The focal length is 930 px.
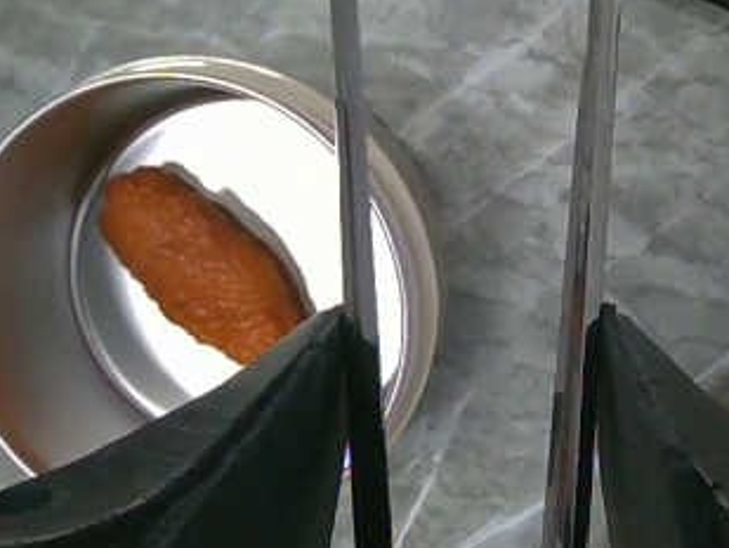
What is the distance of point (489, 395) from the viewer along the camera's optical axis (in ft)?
0.868

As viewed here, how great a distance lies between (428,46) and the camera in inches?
9.87

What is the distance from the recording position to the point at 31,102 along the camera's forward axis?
0.916 feet

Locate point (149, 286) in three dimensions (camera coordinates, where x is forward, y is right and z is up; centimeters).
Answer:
(26.0, -5.6, -0.3)

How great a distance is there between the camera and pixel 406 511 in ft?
0.907

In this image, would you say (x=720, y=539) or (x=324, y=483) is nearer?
(x=720, y=539)

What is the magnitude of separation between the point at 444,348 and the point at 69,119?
0.114 metres

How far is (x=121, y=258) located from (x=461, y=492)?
115 mm

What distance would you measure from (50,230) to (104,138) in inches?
1.13

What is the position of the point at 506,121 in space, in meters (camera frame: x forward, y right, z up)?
(0.250, 0.039, 0.042)

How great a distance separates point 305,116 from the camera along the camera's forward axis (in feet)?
0.680

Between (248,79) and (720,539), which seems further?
(248,79)

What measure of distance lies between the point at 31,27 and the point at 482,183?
13.5 centimetres

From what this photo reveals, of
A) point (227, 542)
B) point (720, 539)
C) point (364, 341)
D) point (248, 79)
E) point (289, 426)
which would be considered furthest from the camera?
point (248, 79)

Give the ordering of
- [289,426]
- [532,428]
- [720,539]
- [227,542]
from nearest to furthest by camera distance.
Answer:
1. [720,539]
2. [227,542]
3. [289,426]
4. [532,428]

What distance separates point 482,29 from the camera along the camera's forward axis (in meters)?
0.247

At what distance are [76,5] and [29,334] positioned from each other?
0.303 ft

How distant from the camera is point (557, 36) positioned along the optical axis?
0.795 ft

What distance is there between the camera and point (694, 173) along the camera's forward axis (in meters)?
0.241

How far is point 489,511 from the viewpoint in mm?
271

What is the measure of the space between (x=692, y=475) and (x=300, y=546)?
0.055 metres

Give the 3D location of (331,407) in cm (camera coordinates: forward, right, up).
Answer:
(13.5, -0.4, -1.9)

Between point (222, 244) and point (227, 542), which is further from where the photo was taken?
point (222, 244)
